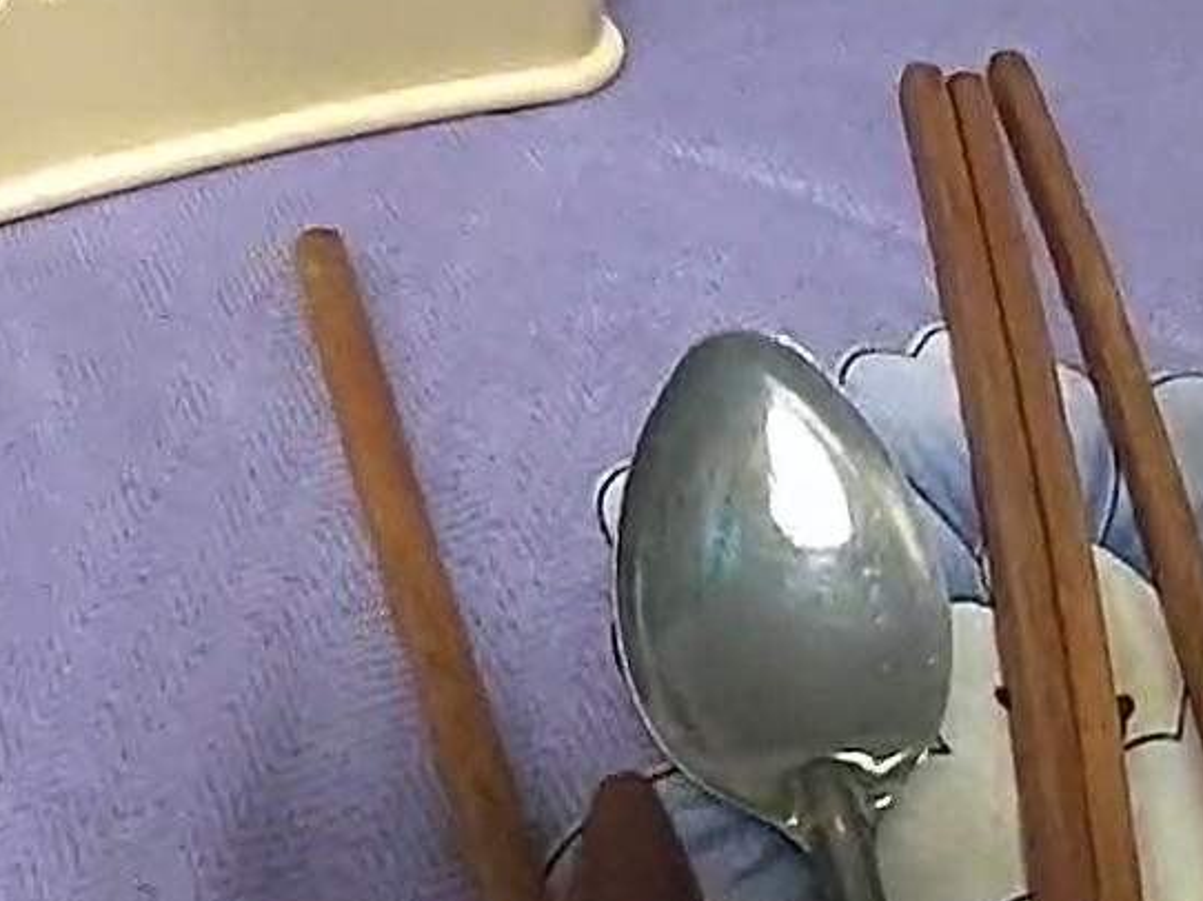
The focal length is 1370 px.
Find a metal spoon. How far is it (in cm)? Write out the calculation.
Pixel: (784, 602)
Endpoints: (644, 716), (944, 716)
Size in pixels = 944 - 644 = 300 px
Actual size ≈ 3.2 cm
Distance = focal length * actual size / size in pixels = 1370 * 3.2 / 300 = 14.6 cm
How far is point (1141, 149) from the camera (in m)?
0.211
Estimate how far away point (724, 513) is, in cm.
14.2
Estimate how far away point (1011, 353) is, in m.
0.179
